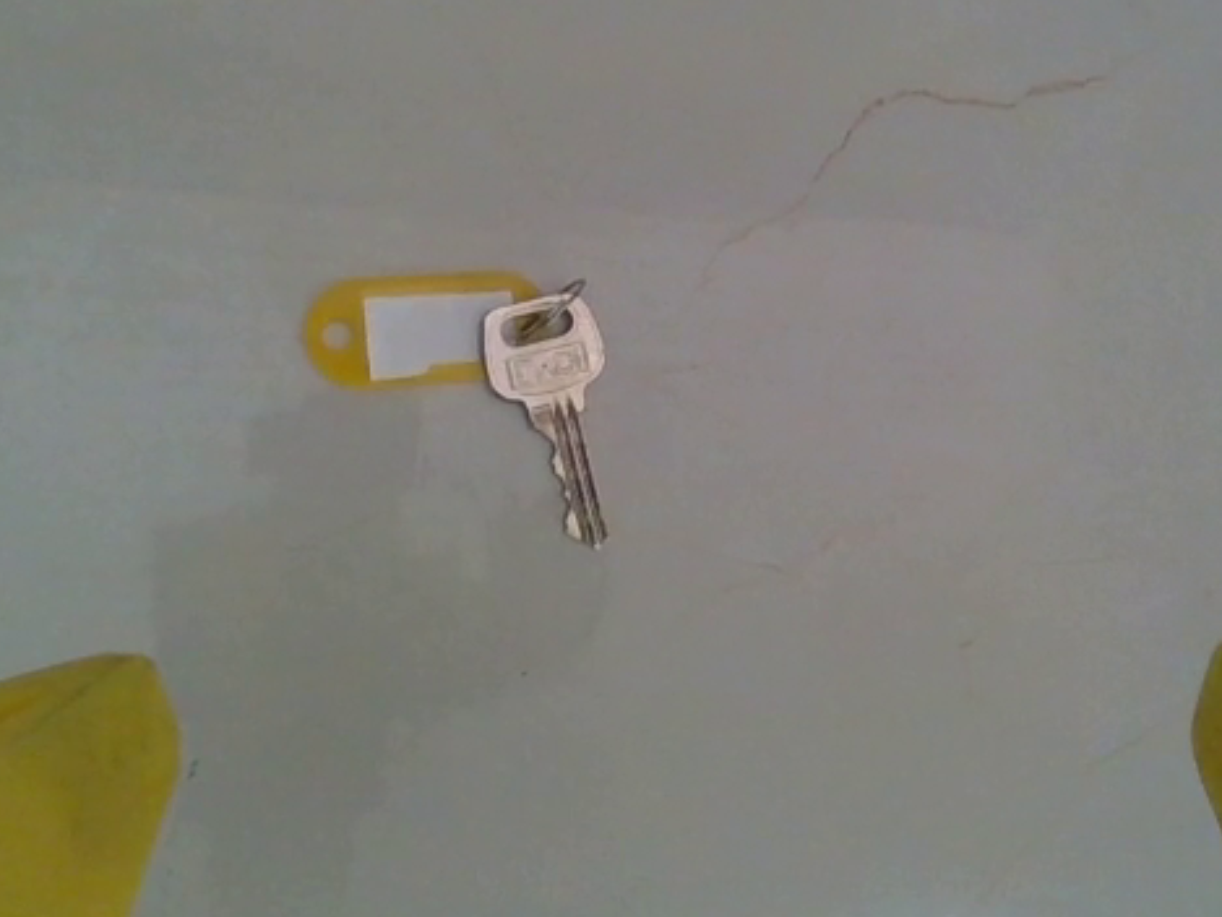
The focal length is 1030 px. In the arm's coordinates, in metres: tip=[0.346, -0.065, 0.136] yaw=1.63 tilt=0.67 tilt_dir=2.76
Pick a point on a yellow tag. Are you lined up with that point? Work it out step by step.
Yellow tag: pixel (376, 332)
Where the gripper would land, going straight down: (490, 576)
Gap right in the image ≈ -0.023 m
Gap up in the image ≈ 0.048 m
Image right, in the arm's axes = (cos(yaw), sin(yaw)) = (cos(1.63), sin(1.63)) = (-0.059, 0.998)
Image up, in the arm's axes = (-sin(yaw), cos(yaw)) = (-0.998, -0.059)
Move = gap right * image right + gap up * image up = -0.023 * (-0.059, 0.998) + 0.048 * (-0.998, -0.059) = (-0.047, -0.026) m
New position = tip + move = (0.346, -0.065) + (-0.047, -0.026) = (0.299, -0.091) m
Length of the move = sqrt((-0.047)^2 + (-0.026)^2) = 0.054 m
Lined up (within 0.02 m)? 0.054 >= 0.02, so no
